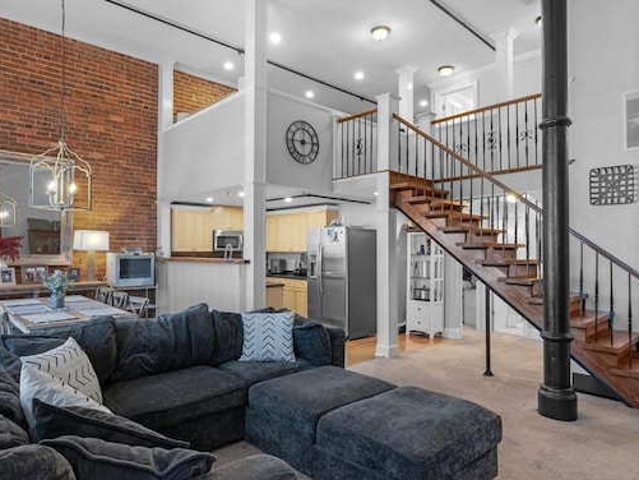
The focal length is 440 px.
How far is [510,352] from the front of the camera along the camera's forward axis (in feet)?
18.6

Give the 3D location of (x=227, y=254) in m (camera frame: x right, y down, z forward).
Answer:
(-1.68, 0.28, 7.97)

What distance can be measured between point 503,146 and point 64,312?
590cm

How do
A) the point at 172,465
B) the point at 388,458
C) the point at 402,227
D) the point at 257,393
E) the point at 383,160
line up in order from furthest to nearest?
the point at 402,227 > the point at 383,160 > the point at 257,393 > the point at 388,458 > the point at 172,465

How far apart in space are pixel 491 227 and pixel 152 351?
157 inches

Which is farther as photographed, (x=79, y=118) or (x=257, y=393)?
(x=79, y=118)

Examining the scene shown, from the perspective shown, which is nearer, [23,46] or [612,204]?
[612,204]

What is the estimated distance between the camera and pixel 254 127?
5121 mm

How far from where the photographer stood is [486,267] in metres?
4.44

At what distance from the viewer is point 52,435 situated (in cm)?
134

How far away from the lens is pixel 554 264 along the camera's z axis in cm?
350

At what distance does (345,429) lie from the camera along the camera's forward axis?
7.20 ft

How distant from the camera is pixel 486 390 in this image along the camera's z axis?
13.6 feet

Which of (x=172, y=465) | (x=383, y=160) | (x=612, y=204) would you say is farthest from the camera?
(x=383, y=160)

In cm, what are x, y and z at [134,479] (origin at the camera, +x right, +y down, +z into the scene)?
(-53, 69, 121)

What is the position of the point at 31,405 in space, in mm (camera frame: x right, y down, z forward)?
(-1028, 590, 1528)

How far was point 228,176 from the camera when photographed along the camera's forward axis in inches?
219

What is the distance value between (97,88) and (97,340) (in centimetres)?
486

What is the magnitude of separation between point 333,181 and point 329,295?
1904 millimetres

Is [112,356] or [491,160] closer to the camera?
[112,356]

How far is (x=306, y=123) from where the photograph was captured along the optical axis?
19.0 ft

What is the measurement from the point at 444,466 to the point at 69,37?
22.8 feet

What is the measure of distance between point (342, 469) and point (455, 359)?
11.7ft
